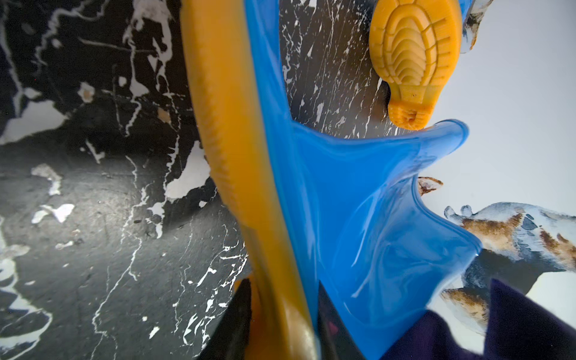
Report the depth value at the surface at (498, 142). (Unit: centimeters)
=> Maybe 50.5 centimeters.
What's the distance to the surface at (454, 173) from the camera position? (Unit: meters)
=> It's 0.563 meters away.
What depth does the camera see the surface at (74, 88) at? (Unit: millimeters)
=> Around 91 millimeters.
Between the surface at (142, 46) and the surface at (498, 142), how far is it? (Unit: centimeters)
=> About 73.7 centimeters, straight-line.
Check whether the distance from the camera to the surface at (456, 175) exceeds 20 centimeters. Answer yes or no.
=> yes
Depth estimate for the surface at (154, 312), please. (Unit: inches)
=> That's 6.3 inches.
